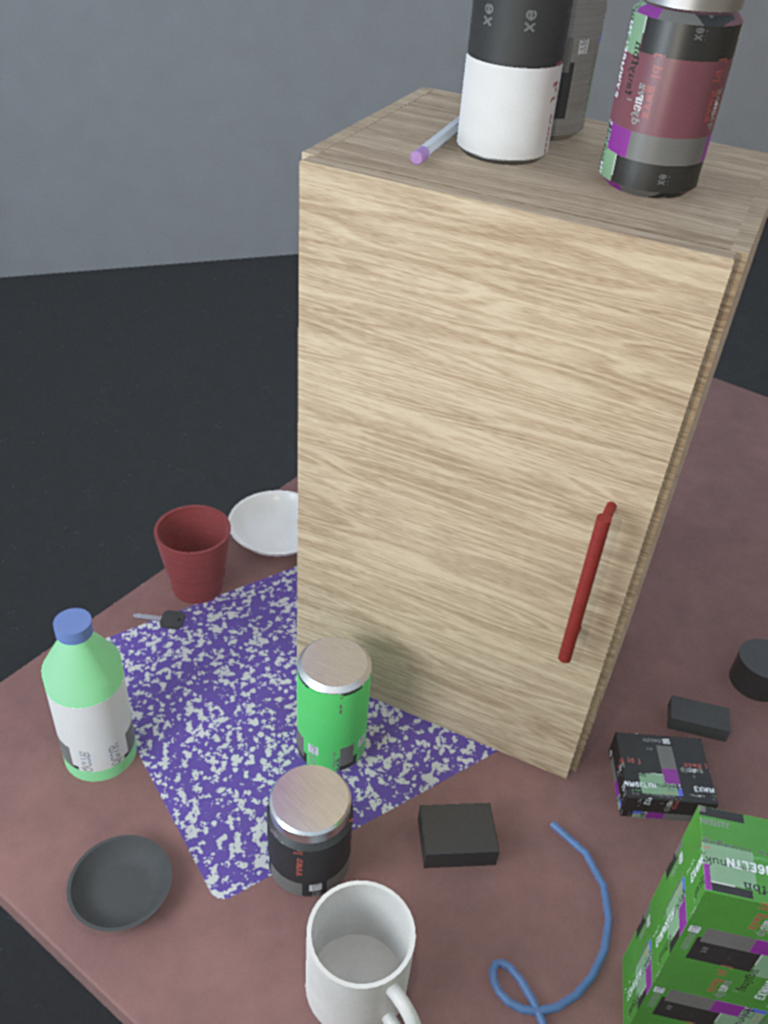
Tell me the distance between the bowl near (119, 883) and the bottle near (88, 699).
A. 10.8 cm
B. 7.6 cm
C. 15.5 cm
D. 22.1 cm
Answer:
C
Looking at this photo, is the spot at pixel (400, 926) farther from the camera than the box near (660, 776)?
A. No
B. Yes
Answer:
A
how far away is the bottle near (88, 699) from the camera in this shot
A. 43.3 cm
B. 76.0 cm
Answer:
B
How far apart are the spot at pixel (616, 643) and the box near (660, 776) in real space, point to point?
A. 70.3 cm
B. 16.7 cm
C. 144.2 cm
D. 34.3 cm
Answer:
B
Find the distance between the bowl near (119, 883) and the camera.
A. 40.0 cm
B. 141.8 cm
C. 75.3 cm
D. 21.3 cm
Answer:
C
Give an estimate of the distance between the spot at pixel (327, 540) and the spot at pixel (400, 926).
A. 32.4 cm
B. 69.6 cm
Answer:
A
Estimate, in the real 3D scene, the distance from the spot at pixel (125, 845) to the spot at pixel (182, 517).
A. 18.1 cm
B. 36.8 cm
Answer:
B
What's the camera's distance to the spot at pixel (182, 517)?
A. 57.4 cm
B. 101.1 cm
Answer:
B
